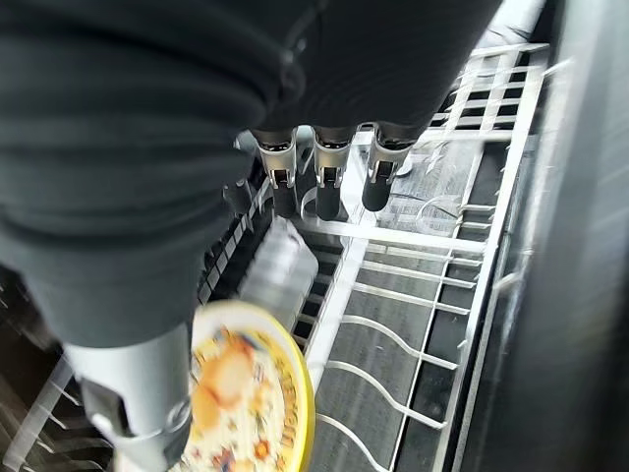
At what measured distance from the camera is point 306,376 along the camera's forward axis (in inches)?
9.24

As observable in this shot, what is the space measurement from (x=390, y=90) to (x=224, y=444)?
0.271 meters

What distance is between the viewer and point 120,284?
0.052 m

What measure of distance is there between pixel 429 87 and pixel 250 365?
24.0cm

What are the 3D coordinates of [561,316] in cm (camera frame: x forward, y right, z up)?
(14.7, 12.6, -3.0)

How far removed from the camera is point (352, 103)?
0.078m

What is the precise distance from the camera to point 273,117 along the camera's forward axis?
0.080 m

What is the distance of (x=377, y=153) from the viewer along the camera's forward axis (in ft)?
0.452

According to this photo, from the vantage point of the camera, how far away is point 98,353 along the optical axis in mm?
62

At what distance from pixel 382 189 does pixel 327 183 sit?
0.033 m

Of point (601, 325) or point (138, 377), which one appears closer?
point (138, 377)

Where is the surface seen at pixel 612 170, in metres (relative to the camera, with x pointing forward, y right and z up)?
(0.137, 0.142, 0.038)

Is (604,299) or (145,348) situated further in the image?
(604,299)

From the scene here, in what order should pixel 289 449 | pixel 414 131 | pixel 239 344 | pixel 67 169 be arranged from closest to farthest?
pixel 67 169 < pixel 414 131 < pixel 289 449 < pixel 239 344

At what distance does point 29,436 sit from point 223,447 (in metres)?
0.151

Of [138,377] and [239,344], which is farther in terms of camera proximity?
[239,344]

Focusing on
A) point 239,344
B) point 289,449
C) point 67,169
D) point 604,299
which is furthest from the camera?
point 239,344

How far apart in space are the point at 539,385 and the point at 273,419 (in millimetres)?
175

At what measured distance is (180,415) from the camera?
0.085m

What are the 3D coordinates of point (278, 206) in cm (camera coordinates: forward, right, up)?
(21.8, -1.5, 3.3)

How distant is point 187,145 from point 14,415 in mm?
299

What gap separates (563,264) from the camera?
153 millimetres

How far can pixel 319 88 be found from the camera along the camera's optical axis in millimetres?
70
